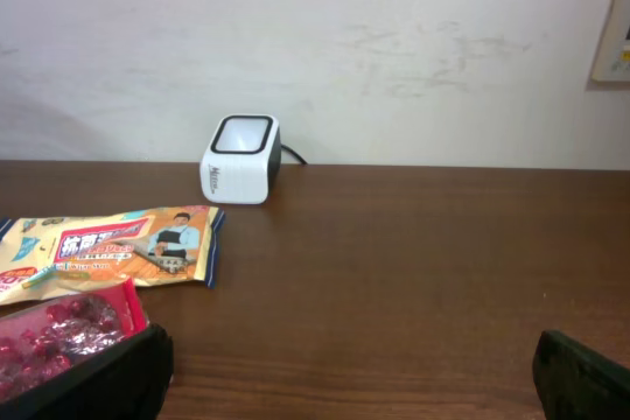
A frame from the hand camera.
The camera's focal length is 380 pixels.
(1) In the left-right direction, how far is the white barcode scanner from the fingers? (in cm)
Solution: 14.6 cm to the left.
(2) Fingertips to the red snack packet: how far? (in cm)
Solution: 26.8 cm.
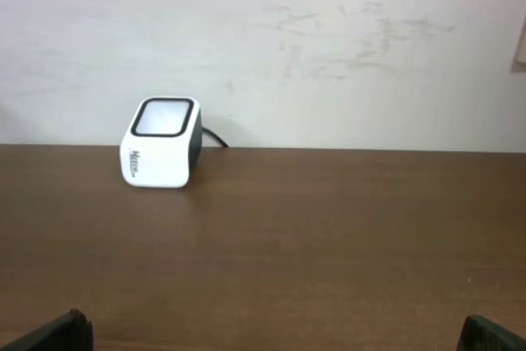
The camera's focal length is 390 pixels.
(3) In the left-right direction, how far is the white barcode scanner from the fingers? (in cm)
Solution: 14.4 cm to the left.
